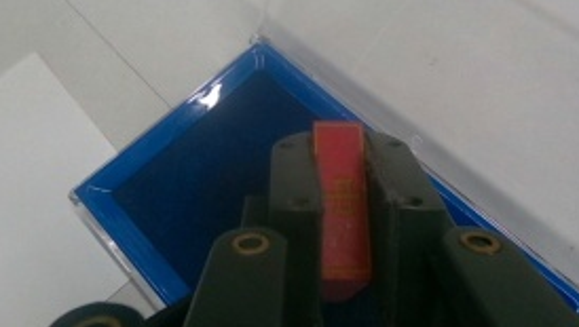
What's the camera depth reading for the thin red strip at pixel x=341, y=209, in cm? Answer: 9 cm
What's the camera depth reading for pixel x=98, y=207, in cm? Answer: 14 cm
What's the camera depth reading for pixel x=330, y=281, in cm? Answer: 9 cm
